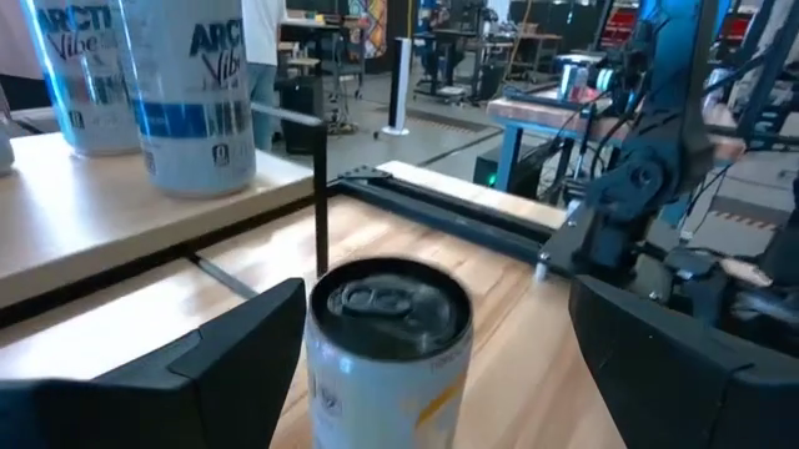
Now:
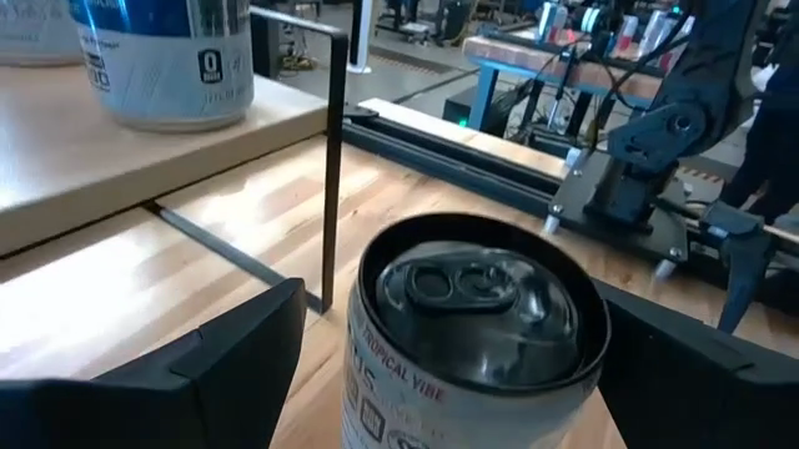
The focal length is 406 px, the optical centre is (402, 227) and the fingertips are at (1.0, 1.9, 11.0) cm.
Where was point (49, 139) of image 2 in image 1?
[112, 207]
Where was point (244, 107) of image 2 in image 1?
[247, 180]
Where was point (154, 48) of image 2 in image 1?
[183, 146]
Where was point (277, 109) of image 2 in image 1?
[274, 179]
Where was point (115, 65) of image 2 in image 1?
[159, 158]
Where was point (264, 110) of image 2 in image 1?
[263, 180]
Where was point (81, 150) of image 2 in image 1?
[133, 214]
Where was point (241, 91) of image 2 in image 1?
[244, 170]
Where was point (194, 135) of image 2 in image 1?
[209, 201]
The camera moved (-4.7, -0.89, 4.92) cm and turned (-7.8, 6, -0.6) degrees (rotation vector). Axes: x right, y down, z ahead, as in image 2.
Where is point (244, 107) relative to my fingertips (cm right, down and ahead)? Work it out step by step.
In image 1: (247, 180)
Lens distortion: small
With the camera's turn undone = (247, 180) rotated by (7.8, -6, 0.6) degrees = (192, 117)
Parallax in x = 192 − 244 = -52 px
Pixels from centre = 192 − 402 = -210 px
Depth = (focal length × move right − pixels from centre × move ahead) / parallax = (406 × (-4.7) − (-210) × 4.92) / (-52) = (-1908.2 − (-1033.2)) / (-52) = -875 / (-52) = 16.8 cm
Right of the camera = (x − centre x) × depth / focal length = (244 − 402) × 16.8 / 406 = -6.5 cm
Down from the camera = (y − centre y) × depth / focal length = (107 − 227) × 16.8 / 406 = -5.0 cm
Offset = (right, down, depth) − fingertips = (-6.5, -5.0, 16.8) − (1.0, 1.9, 11.0) = (-7.5, -6.9, 5.8) cm
Between the fingers? no
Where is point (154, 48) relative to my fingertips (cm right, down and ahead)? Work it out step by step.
In image 1: (183, 146)
Lens distortion: small
With the camera's turn undone = (183, 146) rotated by (7.8, -6, 0.6) degrees = (115, 76)
Parallax in x = 115 − 154 = -39 px
Pixels from centre = 115 − 402 = -287 px
Depth = (focal length × move right − pixels from centre × move ahead) / parallax = (406 × (-4.7) − (-287) × 4.92) / (-39) = (-1908.2 − (-1412.04)) / (-39) = -496.16 / (-39) = 12.7 cm
Right of the camera ≈ -7.8 cm
Down from the camera ≈ -5.8 cm
Offset = (right, down, depth) − fingertips = (-7.8, -5.8, 12.7) − (1.0, 1.9, 11.0) = (-8.8, -7.7, 1.7) cm
Between the fingers? no
